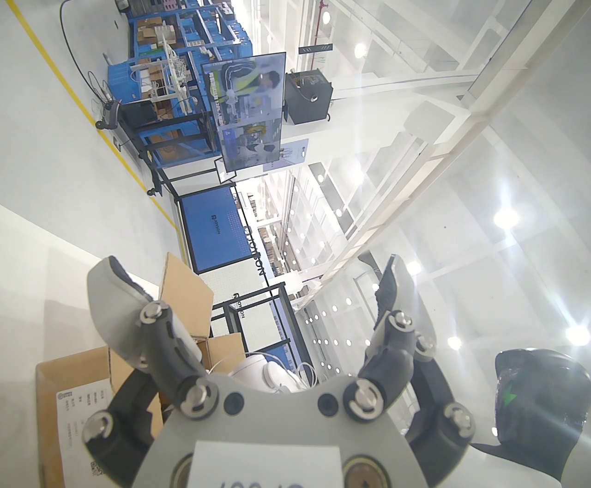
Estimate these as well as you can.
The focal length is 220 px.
### For pixel column 502, row 212 and pixel column 149, row 167, how much farther from the camera is the first? I need it in meters. Round it. Number only.
0.5

### Please tell me the depth of pixel column 334, row 165 as seen from the camera. I need it in meters. Round it. Number only.
4.8

### If you stretched a string from pixel column 241, row 218 straight to pixel column 502, row 212, how long would it be? I need it in meters. Round it. Number only.
4.2

### Say the depth of pixel column 252, row 336. I need it in meters. Round it. Number only.
3.1

### What's the distance to pixel column 132, row 72 from the camera position? I need it in meters. Round it. Number only.
2.3

